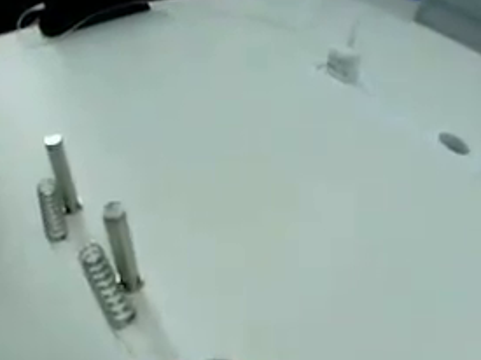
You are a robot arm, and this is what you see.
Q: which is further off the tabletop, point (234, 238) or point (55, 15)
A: Point (55, 15)
